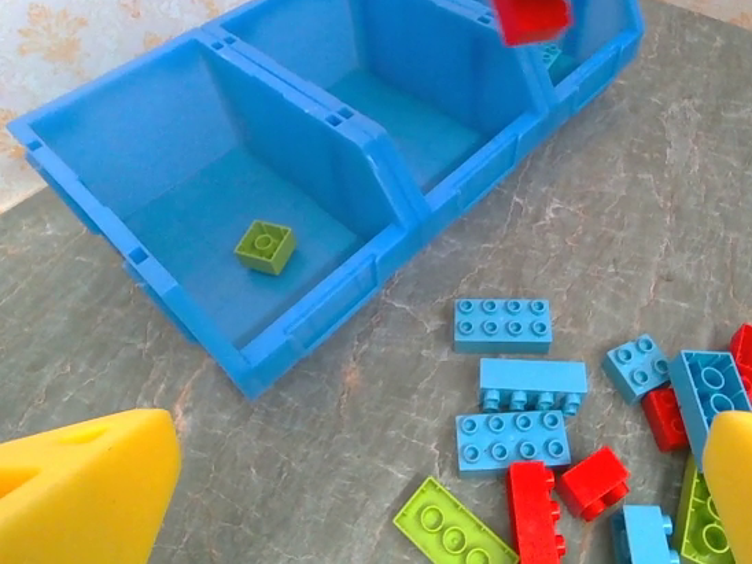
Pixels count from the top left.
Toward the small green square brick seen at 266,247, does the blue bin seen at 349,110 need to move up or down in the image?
Down.
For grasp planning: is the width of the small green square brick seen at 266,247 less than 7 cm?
Yep.
